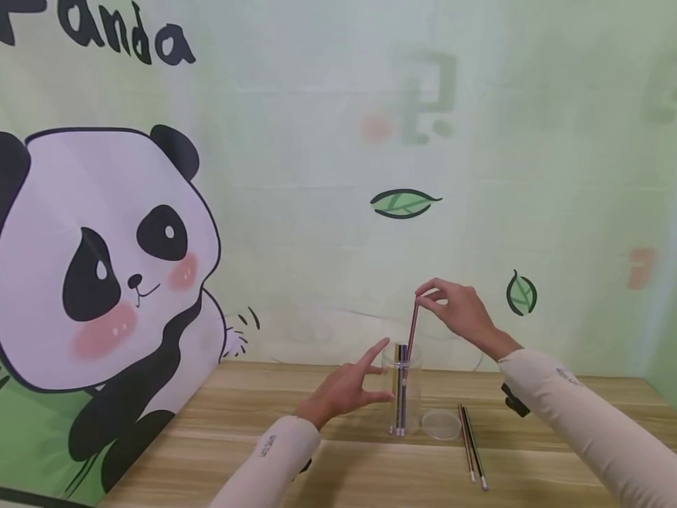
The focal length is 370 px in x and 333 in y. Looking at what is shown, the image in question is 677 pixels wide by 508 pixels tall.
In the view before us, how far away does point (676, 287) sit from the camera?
0.641 metres

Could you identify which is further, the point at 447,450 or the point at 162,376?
the point at 162,376

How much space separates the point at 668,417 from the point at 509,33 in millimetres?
870

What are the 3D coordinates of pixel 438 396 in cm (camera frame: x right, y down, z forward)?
(21.4, 33.7, 75.9)

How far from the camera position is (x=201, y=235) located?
2.602ft

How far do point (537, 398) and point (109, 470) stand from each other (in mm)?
645

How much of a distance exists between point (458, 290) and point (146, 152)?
1.846 ft

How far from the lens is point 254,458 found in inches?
17.62

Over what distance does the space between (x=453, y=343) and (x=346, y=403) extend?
0.377 meters

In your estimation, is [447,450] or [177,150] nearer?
[447,450]

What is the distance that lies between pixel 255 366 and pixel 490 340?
25.30 inches

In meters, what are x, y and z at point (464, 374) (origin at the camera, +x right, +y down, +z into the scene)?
(0.302, 0.321, 0.845)

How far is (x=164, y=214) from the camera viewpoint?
2.211 feet

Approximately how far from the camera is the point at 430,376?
848 mm

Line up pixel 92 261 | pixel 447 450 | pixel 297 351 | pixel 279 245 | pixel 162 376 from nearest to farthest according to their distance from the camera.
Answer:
pixel 92 261
pixel 447 450
pixel 162 376
pixel 279 245
pixel 297 351

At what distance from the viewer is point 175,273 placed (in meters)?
0.738

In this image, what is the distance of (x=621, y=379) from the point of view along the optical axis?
31.35 inches

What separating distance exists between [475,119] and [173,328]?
726mm

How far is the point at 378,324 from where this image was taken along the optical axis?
855 millimetres

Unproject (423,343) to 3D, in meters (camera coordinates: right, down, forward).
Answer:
(0.208, 0.241, 0.872)

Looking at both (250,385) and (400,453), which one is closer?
(400,453)

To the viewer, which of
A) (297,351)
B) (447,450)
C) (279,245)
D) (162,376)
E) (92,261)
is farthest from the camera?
(297,351)

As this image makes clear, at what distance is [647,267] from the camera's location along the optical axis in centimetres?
66.3
